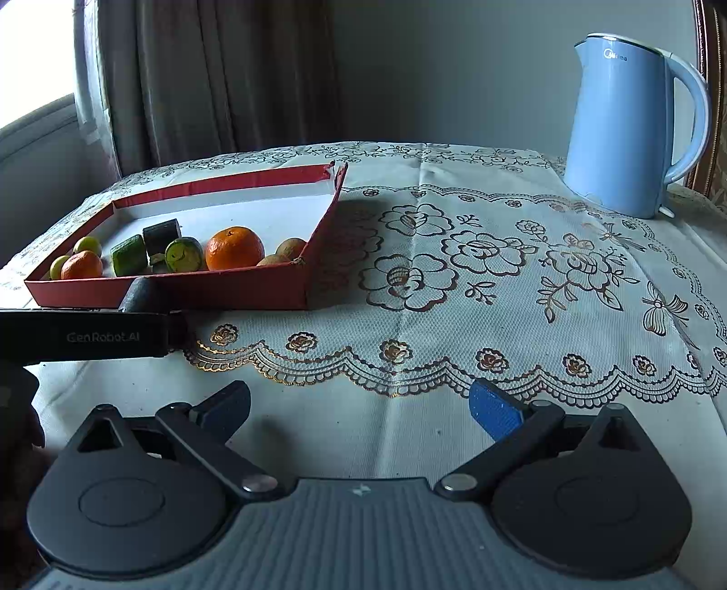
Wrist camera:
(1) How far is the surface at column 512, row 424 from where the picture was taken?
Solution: 9.3cm
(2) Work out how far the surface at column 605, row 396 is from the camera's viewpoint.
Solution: 14.0cm
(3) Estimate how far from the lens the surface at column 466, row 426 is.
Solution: 14.0cm
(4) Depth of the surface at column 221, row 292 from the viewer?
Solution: 20.1cm
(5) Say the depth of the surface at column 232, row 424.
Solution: 10.8cm
